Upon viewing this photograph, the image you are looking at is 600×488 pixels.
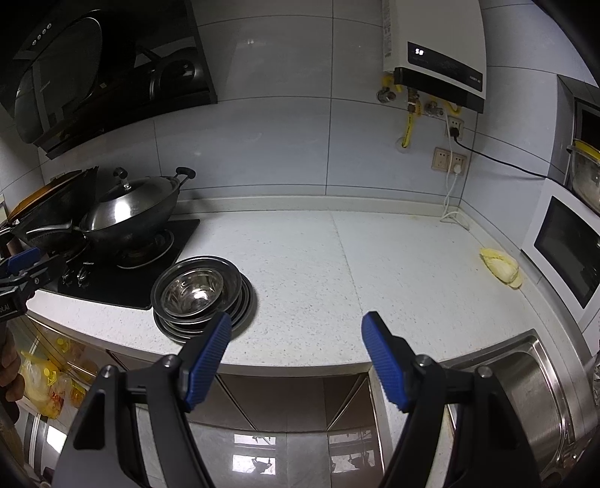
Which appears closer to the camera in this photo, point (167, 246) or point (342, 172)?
point (167, 246)

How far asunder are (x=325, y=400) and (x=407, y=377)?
0.53 m

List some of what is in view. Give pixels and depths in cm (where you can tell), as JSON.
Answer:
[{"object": "yellow cloth", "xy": [501, 267]}, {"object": "bowl", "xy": [193, 293], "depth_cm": 42.5}, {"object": "steel sink", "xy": [525, 387]}, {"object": "microwave", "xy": [566, 244]}]

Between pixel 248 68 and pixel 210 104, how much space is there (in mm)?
164

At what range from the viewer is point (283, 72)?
52.8cm

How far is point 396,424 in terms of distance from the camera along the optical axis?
0.792 ft

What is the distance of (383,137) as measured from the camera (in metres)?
0.65

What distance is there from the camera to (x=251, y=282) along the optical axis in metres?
0.49

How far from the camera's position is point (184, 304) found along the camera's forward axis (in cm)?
40.6

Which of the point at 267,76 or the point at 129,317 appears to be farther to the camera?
the point at 267,76

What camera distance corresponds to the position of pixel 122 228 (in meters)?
0.40

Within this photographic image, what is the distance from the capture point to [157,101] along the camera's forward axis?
0.49m

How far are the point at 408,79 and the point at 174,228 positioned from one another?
82.9 cm

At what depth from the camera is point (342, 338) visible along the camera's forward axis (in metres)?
0.38

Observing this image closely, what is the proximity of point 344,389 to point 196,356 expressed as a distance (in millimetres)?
450

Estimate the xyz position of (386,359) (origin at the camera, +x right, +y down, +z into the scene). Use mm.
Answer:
(36, 43, 81)

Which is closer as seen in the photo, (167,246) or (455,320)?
(455,320)

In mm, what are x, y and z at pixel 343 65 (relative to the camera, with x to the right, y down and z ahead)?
(137, -564, 512)
